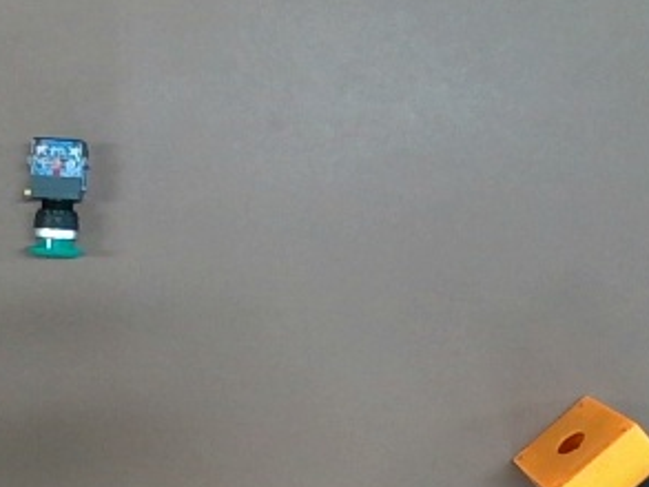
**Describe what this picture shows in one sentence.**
A push button with a green cap and a dark body lies on a plain grey surface at the left, and an orange box with a hole in it is partly in view at the bottom right.

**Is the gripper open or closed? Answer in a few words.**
Can't tell, no gripper visible

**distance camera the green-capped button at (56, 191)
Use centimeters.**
55.3

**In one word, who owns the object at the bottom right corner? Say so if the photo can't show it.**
Unknown

